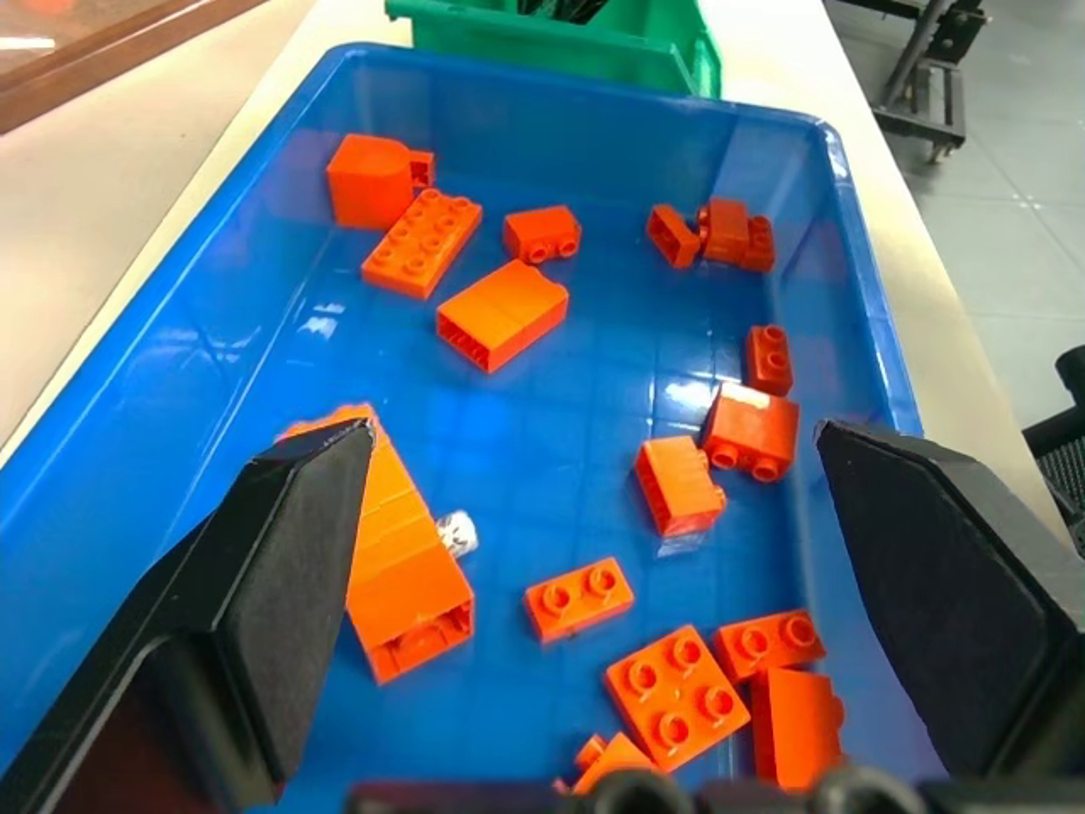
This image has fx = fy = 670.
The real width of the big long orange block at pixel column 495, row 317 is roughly 32 millimetres.
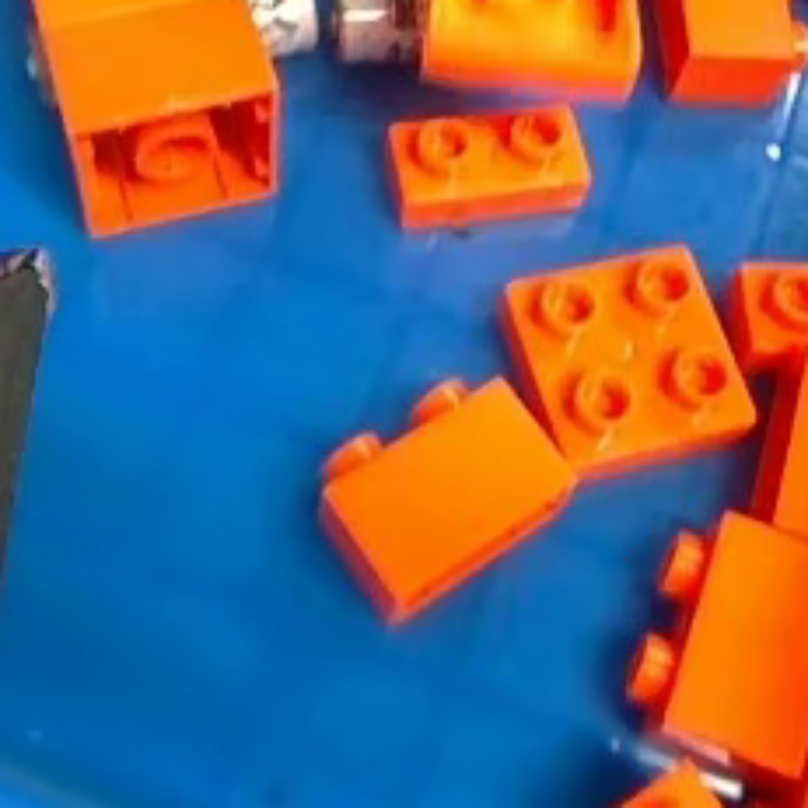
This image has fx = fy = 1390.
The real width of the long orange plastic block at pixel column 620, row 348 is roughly 27 millimetres.
